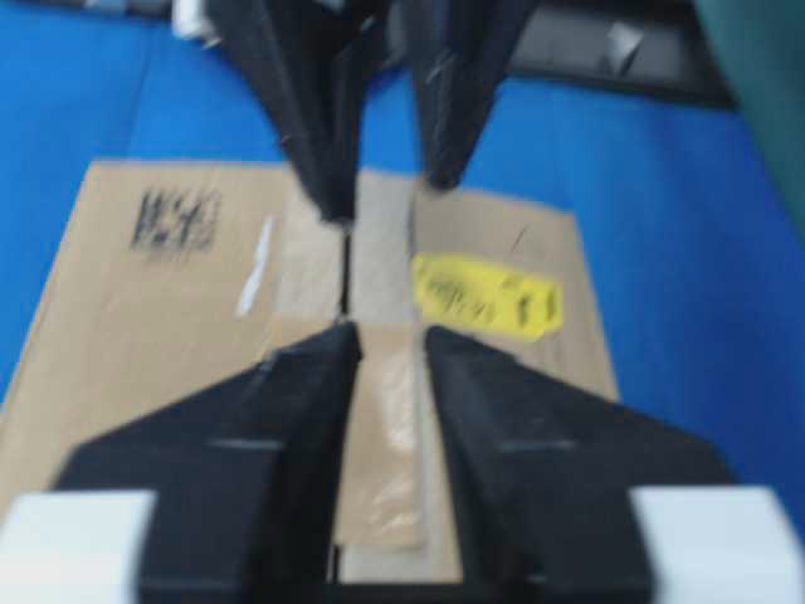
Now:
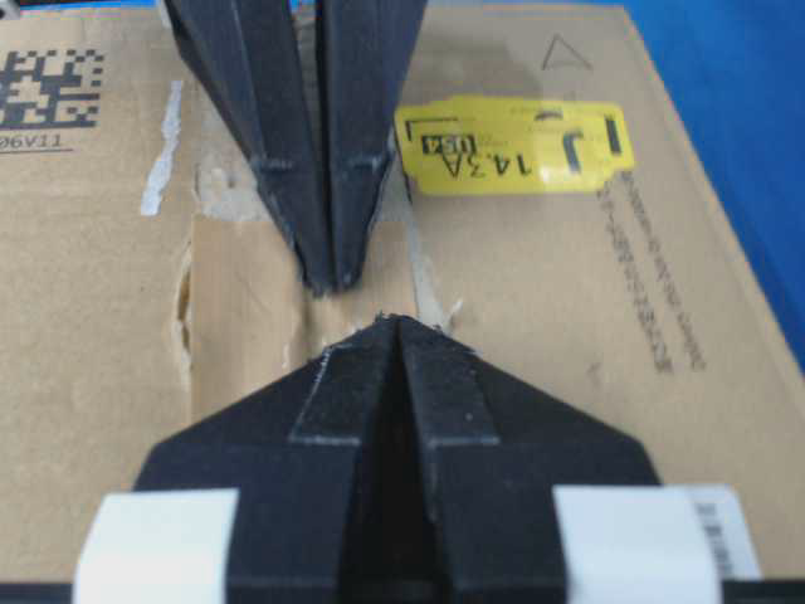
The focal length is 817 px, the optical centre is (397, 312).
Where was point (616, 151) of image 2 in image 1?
[551, 317]
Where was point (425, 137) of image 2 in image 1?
[431, 281]
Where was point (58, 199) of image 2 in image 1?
[183, 293]
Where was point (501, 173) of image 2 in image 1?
[475, 317]
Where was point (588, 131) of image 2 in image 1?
[534, 299]
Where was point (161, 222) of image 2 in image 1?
[250, 317]
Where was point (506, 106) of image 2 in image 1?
[484, 272]
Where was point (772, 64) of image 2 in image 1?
[692, 264]
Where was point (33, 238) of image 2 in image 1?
[166, 316]
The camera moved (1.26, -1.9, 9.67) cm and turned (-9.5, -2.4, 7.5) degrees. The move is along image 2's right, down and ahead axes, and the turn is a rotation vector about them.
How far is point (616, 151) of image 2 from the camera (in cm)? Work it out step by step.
Same point in image 1: (551, 317)
Lens distortion: small
Corrected for the turn = (551, 317) rotated by (9.5, 2.4, -7.5) degrees = (580, 157)
Shift in x = 580 - 616 = -36 px
Pixels from centre = 580 - 397 = 183 px
Depth = (focal length * move right - pixels from centre * move ahead) / shift = (817 * 1.26 - 183 * 9.67) / (-36) = (1029.42 - 1769.61) / (-36) = -740.19 / (-36) = 20.6 cm
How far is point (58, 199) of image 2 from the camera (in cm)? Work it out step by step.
Same point in image 1: (183, 293)
Lens distortion: small
Corrected for the turn = (183, 293) rotated by (9.5, 2.4, -7.5) degrees = (207, 183)
Shift in x = 207 - 58 = 149 px
Pixels from centre = 207 - 397 = -190 px
Depth = (focal length * move right - pixels from centre * move ahead) / shift = (817 * 1.26 - (-190) * 9.67) / 149 = (1029.42 - (-1837.3)) / 149 = 2866.72 / 149 = 19.2 cm
